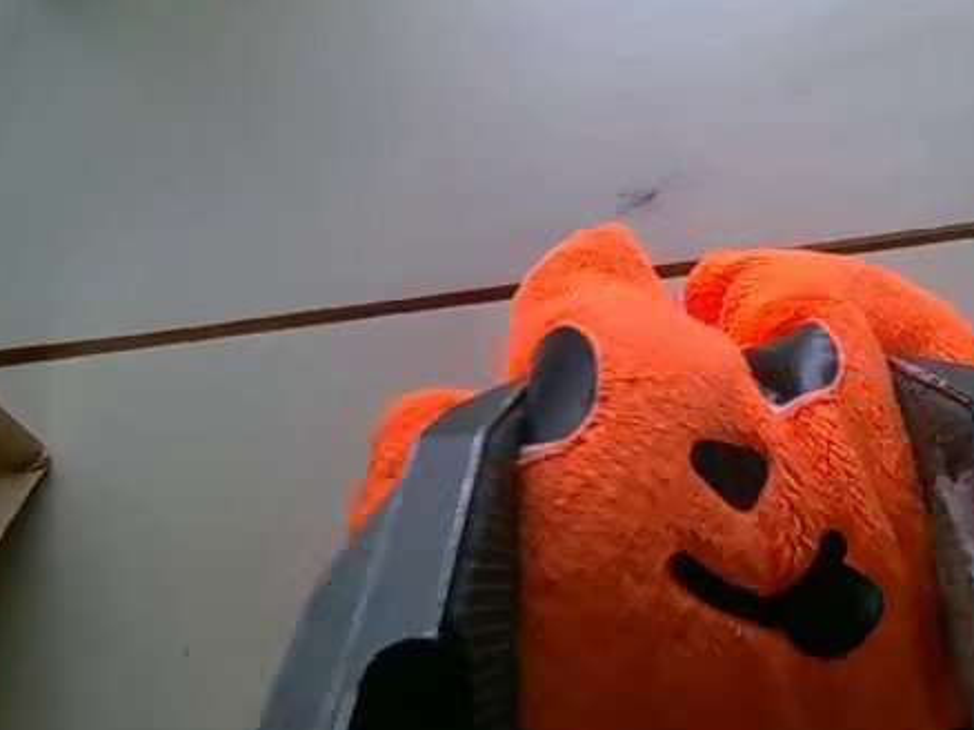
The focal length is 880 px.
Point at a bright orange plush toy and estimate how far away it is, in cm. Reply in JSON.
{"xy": [732, 637], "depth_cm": 7.9}
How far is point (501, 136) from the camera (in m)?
0.16
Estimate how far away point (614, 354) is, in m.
0.09
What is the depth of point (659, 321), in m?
0.10
